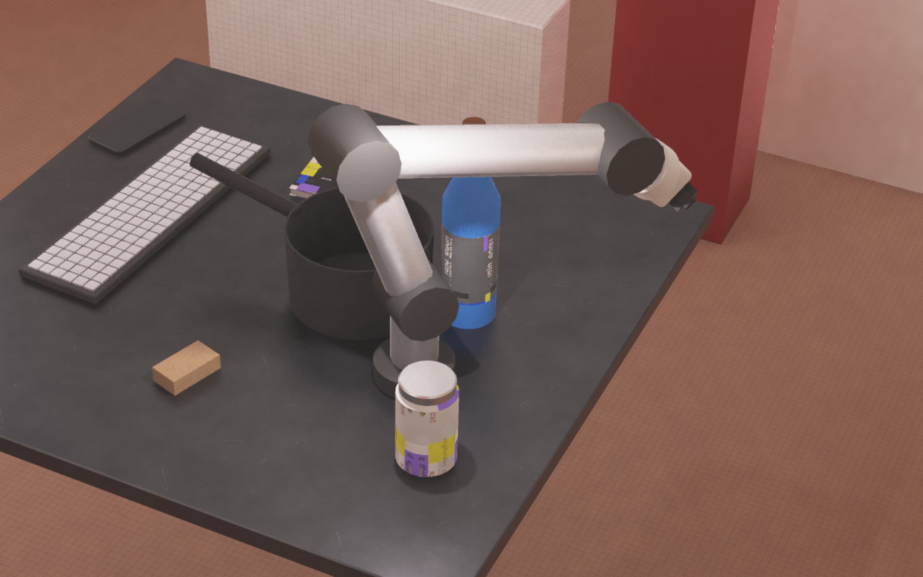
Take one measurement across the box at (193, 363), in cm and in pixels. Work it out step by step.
Actual size: about 8.2 cm
Endpoints: (159, 384), (213, 351)
Apparent size = sqrt((213 - 159)^2 + (384 - 351)^2) = 63 px
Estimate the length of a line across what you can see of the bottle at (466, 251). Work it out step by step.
Actual size: about 7.4 cm
Endpoints: (441, 251), (498, 253)
Apparent size = sqrt((498 - 441)^2 + (253 - 251)^2) = 57 px
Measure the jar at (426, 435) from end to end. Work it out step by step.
Actual size: about 14.2 cm
Endpoints: (426, 476), (428, 361)
Apparent size = sqrt((428 - 426)^2 + (476 - 361)^2) = 115 px
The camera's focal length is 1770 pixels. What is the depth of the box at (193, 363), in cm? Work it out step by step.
Distance = focal length * actual size / apparent size = 1770 * 8.2 / 63 = 230.4 cm
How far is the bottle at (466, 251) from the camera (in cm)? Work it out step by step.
Distance = focal length * actual size / apparent size = 1770 * 7.4 / 57 = 229.8 cm
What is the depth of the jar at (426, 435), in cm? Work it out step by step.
Distance = focal length * actual size / apparent size = 1770 * 14.2 / 115 = 218.6 cm
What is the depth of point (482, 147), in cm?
205.9
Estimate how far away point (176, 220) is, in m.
2.537
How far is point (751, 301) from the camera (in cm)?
373.6
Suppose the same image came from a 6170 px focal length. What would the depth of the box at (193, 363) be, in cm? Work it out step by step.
Distance = focal length * actual size / apparent size = 6170 * 8.2 / 63 = 803.1 cm
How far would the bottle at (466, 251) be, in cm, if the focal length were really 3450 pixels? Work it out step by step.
Distance = focal length * actual size / apparent size = 3450 * 7.4 / 57 = 447.9 cm
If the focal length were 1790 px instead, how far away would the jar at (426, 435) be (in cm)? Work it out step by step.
Distance = focal length * actual size / apparent size = 1790 * 14.2 / 115 = 221.0 cm
